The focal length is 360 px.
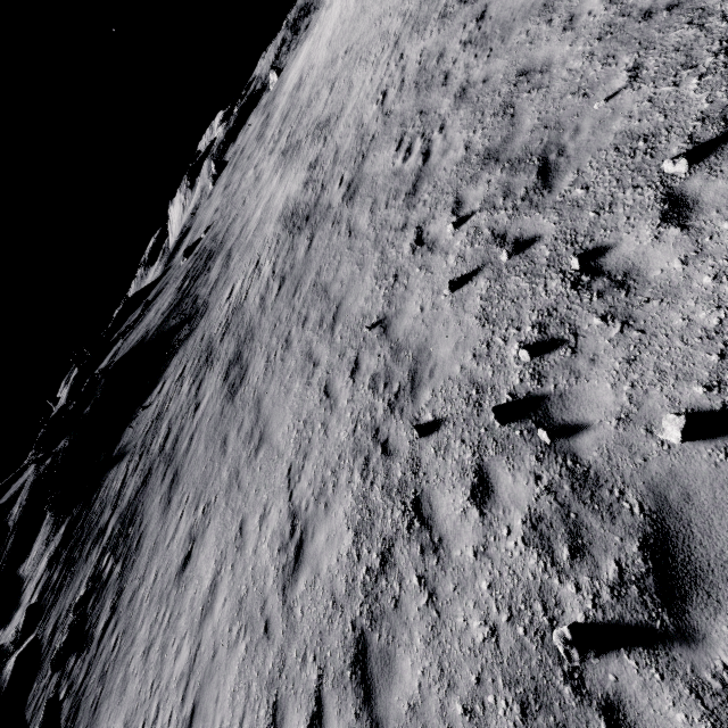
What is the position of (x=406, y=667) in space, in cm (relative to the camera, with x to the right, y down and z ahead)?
(53, 378, 454)

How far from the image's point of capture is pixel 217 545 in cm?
973

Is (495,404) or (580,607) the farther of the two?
(495,404)

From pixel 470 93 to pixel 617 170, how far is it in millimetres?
5888

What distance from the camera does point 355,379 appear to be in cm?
802

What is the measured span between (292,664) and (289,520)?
2425 mm

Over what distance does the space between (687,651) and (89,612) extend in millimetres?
19997

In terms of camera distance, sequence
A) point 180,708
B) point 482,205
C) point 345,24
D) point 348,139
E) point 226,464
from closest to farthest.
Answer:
1. point 482,205
2. point 180,708
3. point 226,464
4. point 348,139
5. point 345,24

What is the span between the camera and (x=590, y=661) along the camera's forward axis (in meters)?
3.29

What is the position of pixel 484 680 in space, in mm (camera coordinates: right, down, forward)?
(1271, 3355, 3855)

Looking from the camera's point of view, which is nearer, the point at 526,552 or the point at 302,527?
the point at 526,552

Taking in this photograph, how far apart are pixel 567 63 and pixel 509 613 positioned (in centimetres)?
919

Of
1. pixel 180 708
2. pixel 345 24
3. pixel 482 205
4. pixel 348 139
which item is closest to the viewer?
pixel 482 205

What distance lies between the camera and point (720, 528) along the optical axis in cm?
303

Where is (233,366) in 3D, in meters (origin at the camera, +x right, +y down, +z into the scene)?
(-5.50, 0.12, 15.38)

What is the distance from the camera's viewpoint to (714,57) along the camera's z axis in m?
4.72

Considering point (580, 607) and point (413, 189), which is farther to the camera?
point (413, 189)

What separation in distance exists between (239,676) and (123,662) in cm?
730

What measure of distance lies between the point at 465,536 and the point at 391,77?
17.2m

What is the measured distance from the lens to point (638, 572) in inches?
130

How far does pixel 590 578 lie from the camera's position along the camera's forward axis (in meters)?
3.53

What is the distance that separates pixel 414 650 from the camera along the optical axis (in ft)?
14.9

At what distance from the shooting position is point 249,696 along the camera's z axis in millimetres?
6414
